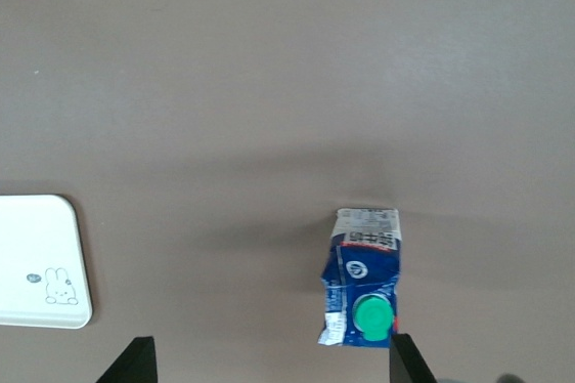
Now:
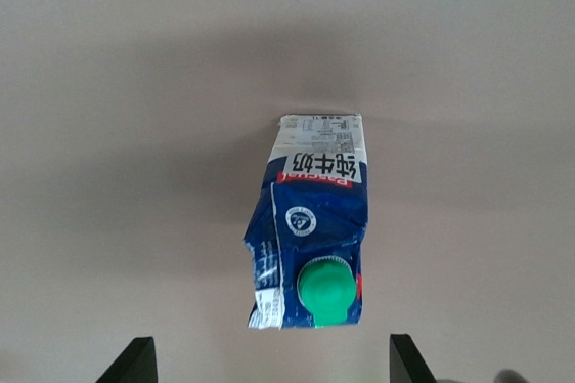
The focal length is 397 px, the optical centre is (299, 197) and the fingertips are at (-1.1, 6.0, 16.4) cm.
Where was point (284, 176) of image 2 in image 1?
[345, 243]
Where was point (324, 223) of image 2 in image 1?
[372, 271]
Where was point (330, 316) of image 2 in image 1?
[375, 334]
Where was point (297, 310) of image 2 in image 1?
[353, 329]
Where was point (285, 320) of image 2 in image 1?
[345, 335]
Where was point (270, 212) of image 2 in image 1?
[336, 263]
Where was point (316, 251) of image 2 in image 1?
[366, 287]
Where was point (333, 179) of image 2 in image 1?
[377, 246]
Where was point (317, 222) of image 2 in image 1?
[367, 270]
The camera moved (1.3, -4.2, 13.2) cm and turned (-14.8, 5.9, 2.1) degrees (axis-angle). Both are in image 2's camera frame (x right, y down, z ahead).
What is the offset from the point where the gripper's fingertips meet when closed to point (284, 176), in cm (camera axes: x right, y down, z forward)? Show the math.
Match in image 1: (345, 243)
Lens distortion: small
Without the rotation = (345, 243) rotated by (14.8, -5.9, -2.1) degrees = (304, 139)
Disparity in y = 139 - 176 = -37 px
Pixels from centre = 139 - 197 = -58 px
Depth = (focal length * move down - pixels from centre * move ahead) / disparity = (397 * (-4.2) - (-58) * 13.2) / (-37) = (-1667.4 - (-765.6)) / (-37) = -901.8 / (-37) = 24.4 cm
Right of the camera = (x - centre x) * depth / focal length = (284 - 299) * 24.4 / 397 = -0.9 cm
Down from the camera = (y - centre y) * depth / focal length = (176 - 197) * 24.4 / 397 = -1.3 cm
From the fingertips = (right, down, depth) - fingertips = (-0.9, -1.3, 24.4) - (-1.1, 6.0, 16.4) = (0.2, -7.3, 8.0) cm
Between the fingers? no
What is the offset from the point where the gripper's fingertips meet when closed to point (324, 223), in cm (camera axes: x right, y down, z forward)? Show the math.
Match in image 1: (372, 271)
Lens distortion: small
Without the rotation = (372, 271) rotated by (14.8, -5.9, -2.1) degrees = (330, 165)
Disparity in y = 165 - 223 = -58 px
Pixels from centre = 165 - 197 = -32 px
Depth = (focal length * move down - pixels from centre * move ahead) / disparity = (397 * (-4.2) - (-32) * 13.2) / (-58) = (-1667.4 - (-422.4)) / (-58) = -1245 / (-58) = 21.5 cm
Right of the camera = (x - centre x) * depth / focal length = (324 - 299) * 21.5 / 397 = 1.4 cm
Down from the camera = (y - centre y) * depth / focal length = (223 - 197) * 21.5 / 397 = 1.4 cm
From the fingertips = (right, down, depth) - fingertips = (1.4, 1.4, 21.5) - (-1.1, 6.0, 16.4) = (2.5, -4.6, 5.1) cm
Between the fingers? no
